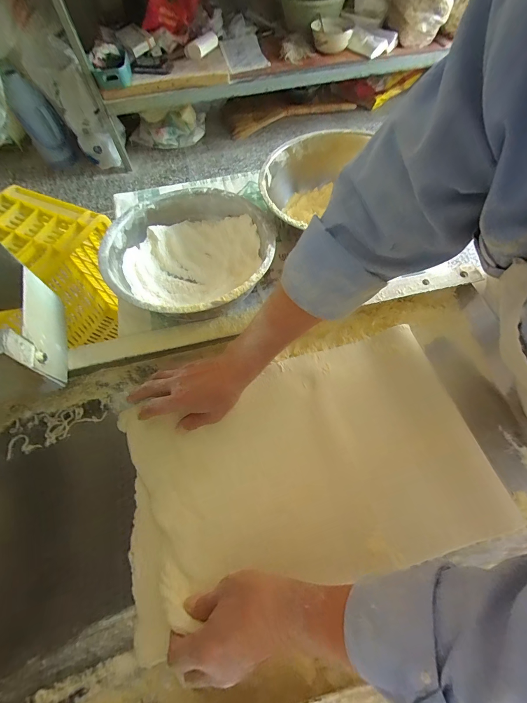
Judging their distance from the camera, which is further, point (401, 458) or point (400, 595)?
point (401, 458)

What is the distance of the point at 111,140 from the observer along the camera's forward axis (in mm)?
1413

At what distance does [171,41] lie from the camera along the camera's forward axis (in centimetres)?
127.9

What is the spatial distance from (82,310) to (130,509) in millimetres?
882

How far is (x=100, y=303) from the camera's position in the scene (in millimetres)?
1091

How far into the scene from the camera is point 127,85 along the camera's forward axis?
3.873 ft

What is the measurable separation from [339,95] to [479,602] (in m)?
2.378

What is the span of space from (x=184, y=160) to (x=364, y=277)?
5.011 ft

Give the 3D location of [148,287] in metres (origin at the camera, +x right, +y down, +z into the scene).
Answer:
(-0.177, -0.098, 0.469)

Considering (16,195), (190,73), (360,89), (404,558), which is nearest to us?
(404,558)

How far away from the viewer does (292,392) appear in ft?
1.395

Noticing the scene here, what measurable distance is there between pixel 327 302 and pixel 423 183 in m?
0.131

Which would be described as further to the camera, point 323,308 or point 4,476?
point 4,476

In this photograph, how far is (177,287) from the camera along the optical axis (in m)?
0.484

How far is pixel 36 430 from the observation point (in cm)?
42.8

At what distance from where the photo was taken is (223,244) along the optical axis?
1.645 ft

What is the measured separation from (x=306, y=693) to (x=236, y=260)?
0.519 metres

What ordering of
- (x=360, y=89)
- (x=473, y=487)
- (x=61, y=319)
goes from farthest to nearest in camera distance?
(x=360, y=89), (x=61, y=319), (x=473, y=487)

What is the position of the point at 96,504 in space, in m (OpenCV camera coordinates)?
(-0.219, 0.200, 0.398)

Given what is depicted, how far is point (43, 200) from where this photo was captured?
2.294 ft

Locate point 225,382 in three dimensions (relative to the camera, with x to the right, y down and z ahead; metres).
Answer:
(-0.044, 0.036, 0.350)

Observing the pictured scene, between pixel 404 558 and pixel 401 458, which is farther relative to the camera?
pixel 401 458

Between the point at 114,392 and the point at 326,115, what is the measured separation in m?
1.939
